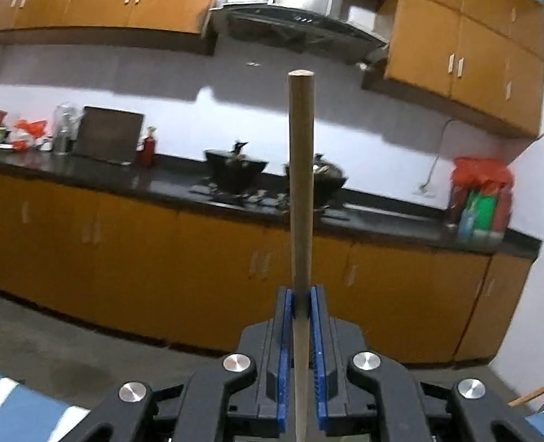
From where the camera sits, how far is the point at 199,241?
140.2cm

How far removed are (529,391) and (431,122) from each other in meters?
1.780

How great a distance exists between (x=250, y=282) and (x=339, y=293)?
40.2 cm

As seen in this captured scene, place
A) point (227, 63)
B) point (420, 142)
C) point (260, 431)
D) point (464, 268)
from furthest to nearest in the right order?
1. point (420, 142)
2. point (227, 63)
3. point (464, 268)
4. point (260, 431)

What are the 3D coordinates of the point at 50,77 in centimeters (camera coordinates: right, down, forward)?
(-147.2, -91.0, 171.3)

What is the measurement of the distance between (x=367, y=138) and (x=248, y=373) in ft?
6.548

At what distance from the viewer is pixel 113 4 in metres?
1.320

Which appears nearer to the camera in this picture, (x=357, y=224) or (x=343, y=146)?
(x=357, y=224)

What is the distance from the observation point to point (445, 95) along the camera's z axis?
1.514 m

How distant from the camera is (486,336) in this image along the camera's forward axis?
64.25 inches

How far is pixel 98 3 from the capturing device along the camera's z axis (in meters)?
1.310

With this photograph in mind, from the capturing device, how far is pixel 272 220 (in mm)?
1401

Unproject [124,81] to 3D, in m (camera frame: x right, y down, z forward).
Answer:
(-0.896, -0.818, 1.766)

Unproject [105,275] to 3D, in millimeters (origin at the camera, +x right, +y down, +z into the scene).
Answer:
(-769, 250, 1414)

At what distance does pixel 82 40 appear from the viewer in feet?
5.175

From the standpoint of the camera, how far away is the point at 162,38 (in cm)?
150.8

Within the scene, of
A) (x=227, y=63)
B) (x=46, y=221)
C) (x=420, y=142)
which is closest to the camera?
(x=46, y=221)

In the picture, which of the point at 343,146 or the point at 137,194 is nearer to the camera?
the point at 137,194

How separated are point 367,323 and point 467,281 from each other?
1.900 ft

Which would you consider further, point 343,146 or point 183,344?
point 343,146

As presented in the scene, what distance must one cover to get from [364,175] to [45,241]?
70.51 inches

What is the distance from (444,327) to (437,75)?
1.343m

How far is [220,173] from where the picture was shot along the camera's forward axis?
156.7 cm
